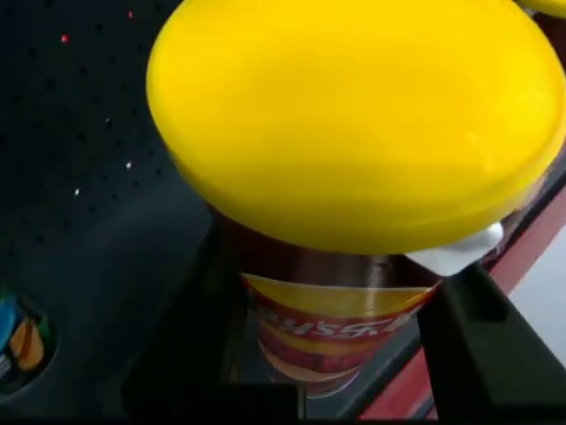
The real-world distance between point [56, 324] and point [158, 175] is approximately 176 millimetres.
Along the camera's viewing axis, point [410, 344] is 272 millimetres out.
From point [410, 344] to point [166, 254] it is 224 millimetres.
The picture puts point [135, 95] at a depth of 369 millimetres.
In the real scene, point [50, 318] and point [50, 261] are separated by 69 millimetres, point to point.
